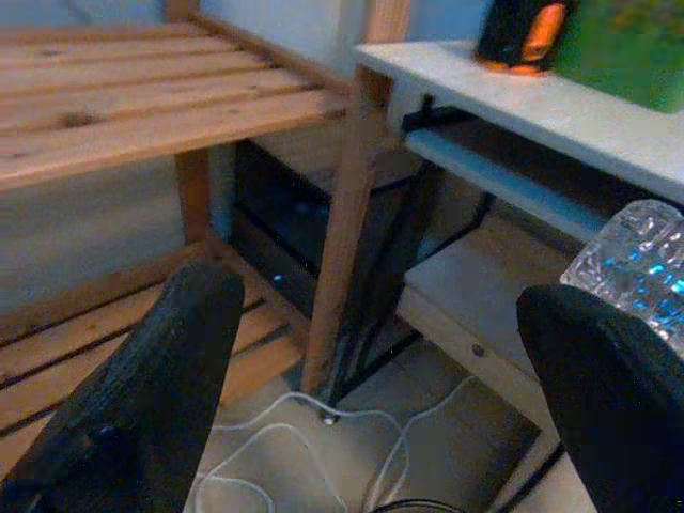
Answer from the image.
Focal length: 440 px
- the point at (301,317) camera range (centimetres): 86.5
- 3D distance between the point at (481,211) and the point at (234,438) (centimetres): 65.8
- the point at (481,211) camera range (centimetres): 89.1
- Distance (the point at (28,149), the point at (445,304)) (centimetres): 55.9
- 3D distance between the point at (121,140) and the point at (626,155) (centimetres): 41.0
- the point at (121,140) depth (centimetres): 38.2
